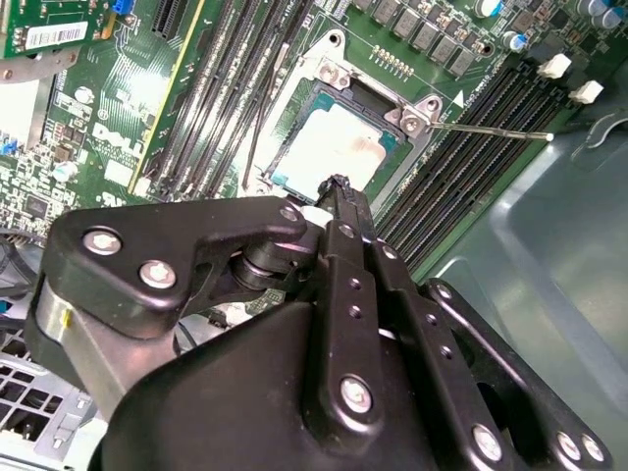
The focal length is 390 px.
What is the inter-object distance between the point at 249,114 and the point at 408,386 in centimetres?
15.1

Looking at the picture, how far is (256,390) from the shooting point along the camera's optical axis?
6.4 cm

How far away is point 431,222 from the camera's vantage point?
0.726 ft

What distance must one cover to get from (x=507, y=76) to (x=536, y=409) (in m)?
0.148

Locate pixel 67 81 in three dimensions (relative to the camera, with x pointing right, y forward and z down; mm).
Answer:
(-119, 187, -73)

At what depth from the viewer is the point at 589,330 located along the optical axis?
14.0 cm

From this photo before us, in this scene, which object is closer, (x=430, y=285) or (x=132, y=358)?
(x=132, y=358)

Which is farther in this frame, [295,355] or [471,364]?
[471,364]

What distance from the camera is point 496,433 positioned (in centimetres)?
7.0

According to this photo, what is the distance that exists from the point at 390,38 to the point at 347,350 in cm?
15.3

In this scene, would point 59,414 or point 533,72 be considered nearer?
point 533,72

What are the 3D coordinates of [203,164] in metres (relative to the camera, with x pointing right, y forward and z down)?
(-0.057, 0.205, -0.036)

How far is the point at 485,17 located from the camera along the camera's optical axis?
16.3 cm

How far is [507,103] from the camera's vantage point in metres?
0.183

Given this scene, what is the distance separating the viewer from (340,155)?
0.196 metres

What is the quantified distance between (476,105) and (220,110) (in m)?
0.125

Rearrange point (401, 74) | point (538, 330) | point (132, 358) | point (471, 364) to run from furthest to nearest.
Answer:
point (401, 74) > point (538, 330) > point (471, 364) > point (132, 358)

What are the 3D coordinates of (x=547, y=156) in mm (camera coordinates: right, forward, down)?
(121, 200, -39)

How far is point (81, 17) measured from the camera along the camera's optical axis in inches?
5.60

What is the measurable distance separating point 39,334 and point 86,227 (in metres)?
0.024

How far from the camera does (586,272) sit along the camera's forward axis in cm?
15.1

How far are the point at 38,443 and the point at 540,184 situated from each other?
0.308m

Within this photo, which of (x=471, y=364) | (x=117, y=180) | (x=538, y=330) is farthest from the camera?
(x=117, y=180)
